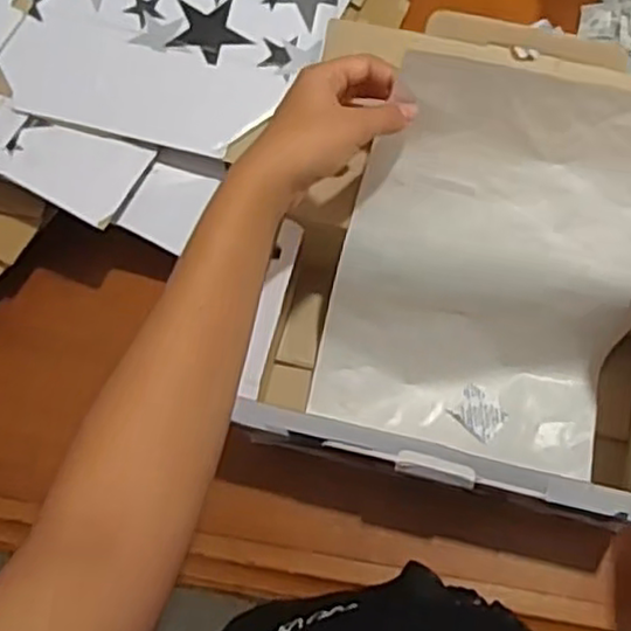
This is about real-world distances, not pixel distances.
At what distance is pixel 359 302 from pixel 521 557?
22.0 cm

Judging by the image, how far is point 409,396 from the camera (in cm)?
60.5

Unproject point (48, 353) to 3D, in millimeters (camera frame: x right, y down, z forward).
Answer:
(-215, 30, 655)

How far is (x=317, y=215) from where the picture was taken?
0.555 meters

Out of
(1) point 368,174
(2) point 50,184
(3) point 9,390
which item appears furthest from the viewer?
(3) point 9,390

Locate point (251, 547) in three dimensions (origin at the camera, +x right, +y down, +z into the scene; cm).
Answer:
(-4.6, 16.9, 59.1)

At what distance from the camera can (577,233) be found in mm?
518

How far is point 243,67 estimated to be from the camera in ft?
1.988

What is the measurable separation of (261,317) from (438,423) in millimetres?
168

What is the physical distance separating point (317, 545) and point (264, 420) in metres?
0.136

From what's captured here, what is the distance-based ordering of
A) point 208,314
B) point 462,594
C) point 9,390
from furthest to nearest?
point 9,390 → point 462,594 → point 208,314

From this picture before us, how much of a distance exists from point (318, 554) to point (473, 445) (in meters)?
0.140

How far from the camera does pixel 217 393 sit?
16.12 inches

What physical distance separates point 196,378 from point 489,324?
255mm

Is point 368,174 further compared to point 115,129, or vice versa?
point 115,129

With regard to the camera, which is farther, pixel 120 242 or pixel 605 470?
pixel 120 242

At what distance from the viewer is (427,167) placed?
52.0 centimetres

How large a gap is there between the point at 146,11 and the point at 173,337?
32.7cm

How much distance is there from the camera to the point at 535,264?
53.6 cm

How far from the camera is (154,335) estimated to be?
0.402 meters

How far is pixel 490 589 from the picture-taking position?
0.567 meters

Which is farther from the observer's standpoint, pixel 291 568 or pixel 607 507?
pixel 291 568

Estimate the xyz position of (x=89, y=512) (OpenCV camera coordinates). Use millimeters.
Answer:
(-96, 83, 349)
